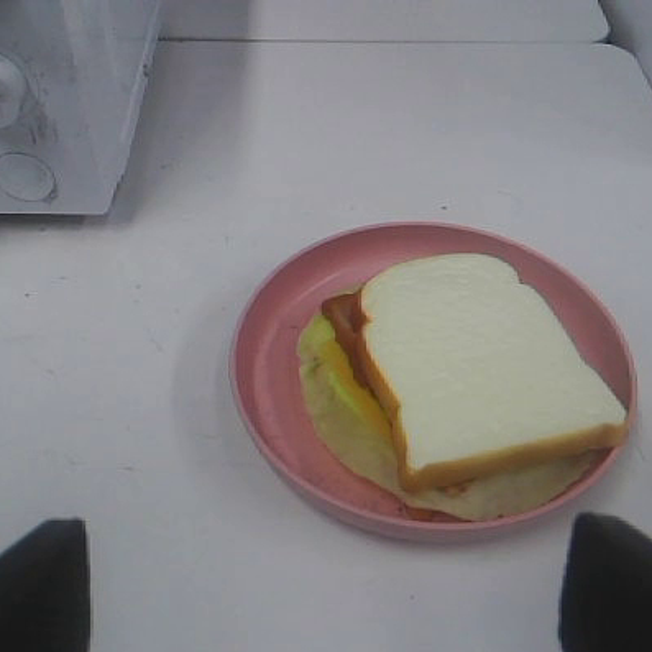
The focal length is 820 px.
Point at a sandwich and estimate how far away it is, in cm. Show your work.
Location: (449, 390)
Opposite edges: (367, 282), (534, 506)
Size in the image = √((534 − 367)² + (506 − 282)²) = 279 px
True size ≈ 14.2 cm
Distance = focal length × true size / size in the image = 820 × 14.2 / 279 = 41.7 cm
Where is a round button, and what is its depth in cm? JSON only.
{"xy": [22, 176], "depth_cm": 49.5}
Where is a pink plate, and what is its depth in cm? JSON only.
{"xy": [344, 261], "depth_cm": 48.9}
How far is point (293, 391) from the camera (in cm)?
44.1
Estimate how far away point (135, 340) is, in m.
0.475
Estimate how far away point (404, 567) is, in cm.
38.4
